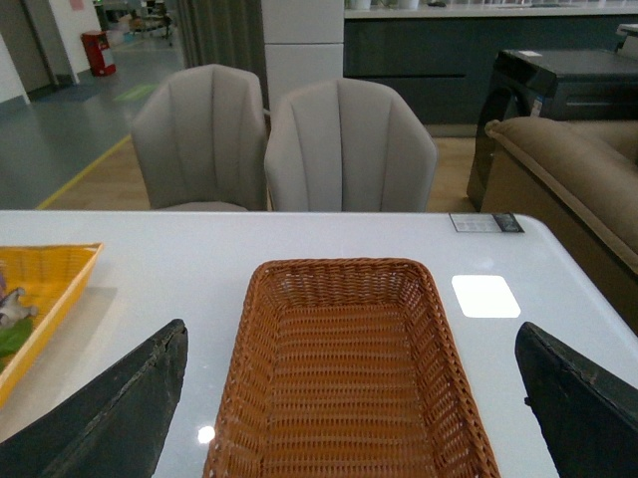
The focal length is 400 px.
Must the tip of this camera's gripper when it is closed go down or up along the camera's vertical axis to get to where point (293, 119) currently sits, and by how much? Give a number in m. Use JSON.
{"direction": "up", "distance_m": 0.362}

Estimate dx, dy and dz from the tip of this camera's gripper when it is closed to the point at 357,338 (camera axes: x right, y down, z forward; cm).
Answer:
(4.3, 10.3, 42.4)

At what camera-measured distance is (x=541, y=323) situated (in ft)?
1.870

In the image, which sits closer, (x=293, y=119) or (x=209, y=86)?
(x=293, y=119)

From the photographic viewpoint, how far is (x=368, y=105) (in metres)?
1.078

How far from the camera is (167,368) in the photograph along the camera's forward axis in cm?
8.7

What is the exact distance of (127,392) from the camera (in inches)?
2.85

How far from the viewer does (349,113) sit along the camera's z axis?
1.093 metres

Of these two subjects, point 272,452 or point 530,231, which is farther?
point 530,231

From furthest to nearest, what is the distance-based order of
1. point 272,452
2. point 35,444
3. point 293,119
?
point 293,119, point 272,452, point 35,444

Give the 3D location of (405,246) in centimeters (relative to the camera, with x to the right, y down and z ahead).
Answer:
(15.9, 0.5, 73.2)

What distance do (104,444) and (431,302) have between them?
46.5 cm

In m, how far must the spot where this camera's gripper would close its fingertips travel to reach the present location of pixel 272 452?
0.355

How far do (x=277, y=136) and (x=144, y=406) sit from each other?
1.020 m

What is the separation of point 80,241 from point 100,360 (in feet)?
1.065

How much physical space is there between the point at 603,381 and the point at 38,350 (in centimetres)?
60.0

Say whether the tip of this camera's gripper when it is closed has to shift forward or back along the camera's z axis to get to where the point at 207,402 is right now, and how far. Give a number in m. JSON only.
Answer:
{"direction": "forward", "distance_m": 0.353}

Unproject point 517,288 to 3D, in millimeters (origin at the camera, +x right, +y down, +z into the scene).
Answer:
(320, 72, 634)

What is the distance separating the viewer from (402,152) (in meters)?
1.077

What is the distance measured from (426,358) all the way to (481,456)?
0.451 ft

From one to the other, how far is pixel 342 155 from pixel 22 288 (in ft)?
2.674

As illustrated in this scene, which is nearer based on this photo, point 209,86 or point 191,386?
point 191,386

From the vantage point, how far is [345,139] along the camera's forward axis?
1.117 metres

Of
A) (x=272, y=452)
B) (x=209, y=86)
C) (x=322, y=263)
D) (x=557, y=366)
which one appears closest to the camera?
(x=557, y=366)

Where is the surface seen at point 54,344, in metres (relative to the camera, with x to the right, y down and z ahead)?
(-0.360, 0.137, 0.535)

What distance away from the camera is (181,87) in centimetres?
132.3

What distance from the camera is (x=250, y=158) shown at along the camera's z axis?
1.324 meters
